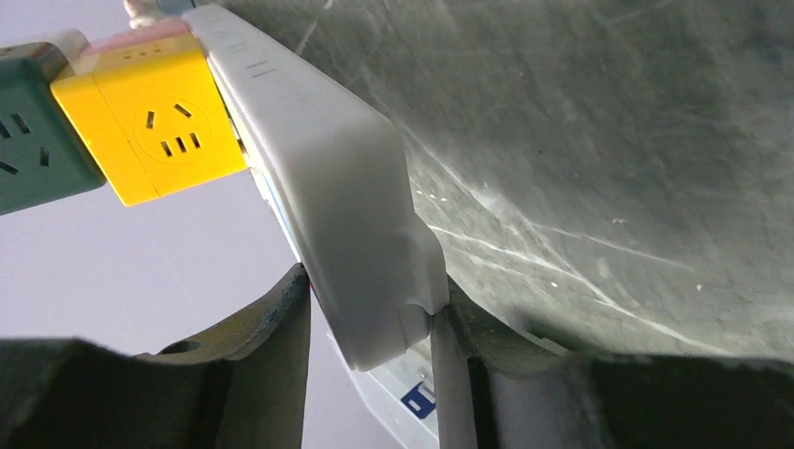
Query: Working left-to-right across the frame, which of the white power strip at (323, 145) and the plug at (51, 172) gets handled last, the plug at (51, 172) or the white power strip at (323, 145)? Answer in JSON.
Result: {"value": "the white power strip"}
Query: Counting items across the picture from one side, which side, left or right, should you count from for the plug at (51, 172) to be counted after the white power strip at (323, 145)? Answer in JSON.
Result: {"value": "right"}
